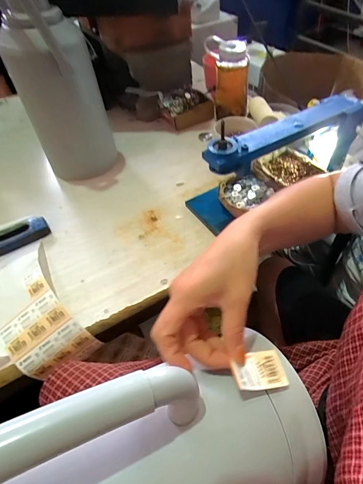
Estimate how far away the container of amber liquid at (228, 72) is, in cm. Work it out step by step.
Edge pixels: (219, 37), (219, 118)
Real size ~ 22.8 cm
Size in pixels = 118 - 37 = 81 px
Focal length ~ 310 px
Distance = focal length * real size / size in pixels = 310 * 22.8 / 81 = 87.3 cm
